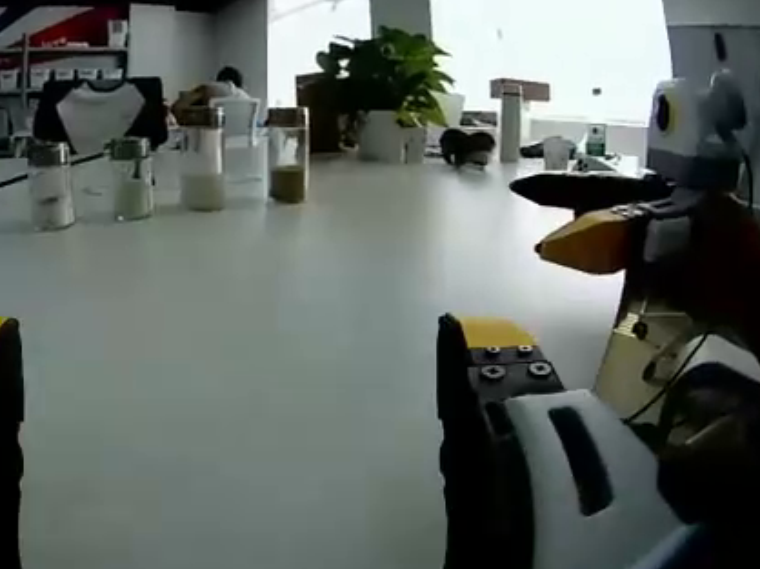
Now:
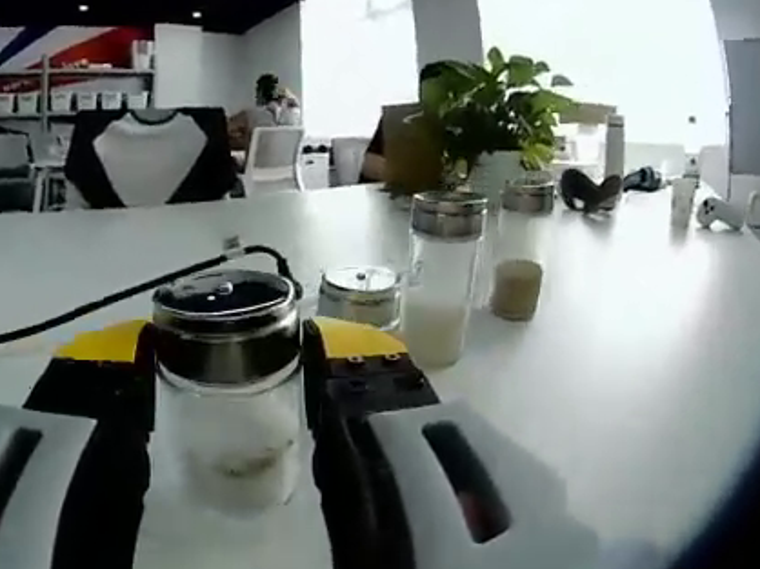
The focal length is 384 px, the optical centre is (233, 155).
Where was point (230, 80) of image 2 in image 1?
[200, 57]
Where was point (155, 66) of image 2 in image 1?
[129, 44]
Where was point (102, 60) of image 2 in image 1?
[80, 39]
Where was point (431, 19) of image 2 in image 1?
[386, 1]
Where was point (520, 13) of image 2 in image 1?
out of view
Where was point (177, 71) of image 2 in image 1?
[150, 49]
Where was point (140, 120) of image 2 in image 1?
[95, 88]
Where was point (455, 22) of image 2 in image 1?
[408, 5]
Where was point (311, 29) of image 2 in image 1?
[277, 10]
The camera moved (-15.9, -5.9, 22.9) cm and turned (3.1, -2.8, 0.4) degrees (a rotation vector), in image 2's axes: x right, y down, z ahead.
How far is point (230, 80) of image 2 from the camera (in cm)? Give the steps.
Match in image 1: (200, 57)
Lens distortion: small
Corrected for the turn = (200, 57) rotated by (-3.1, 2.8, -0.4) degrees = (219, 79)
Disparity in x = 219 − 230 = -11 px
Pixels from centre = 219 − 233 = -14 px
Depth = (focal length × move right − pixels from centre × move ahead) ÷ disparity = (384 × (-15.9) − (-14) × 22.9) ÷ (-11) = (-6105.6 − (-320.6)) ÷ (-11) = -5785 ÷ (-11) = 525.9 cm
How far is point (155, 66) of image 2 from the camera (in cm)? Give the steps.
Match in image 1: (129, 44)
Lens distortion: small
Corrected for the turn = (129, 44) rotated by (-3.1, 2.8, -0.4) degrees = (150, 68)
Disparity in x = 150 − 155 = -5 px, too small to triangulate
Depth ≈ 487.3 cm
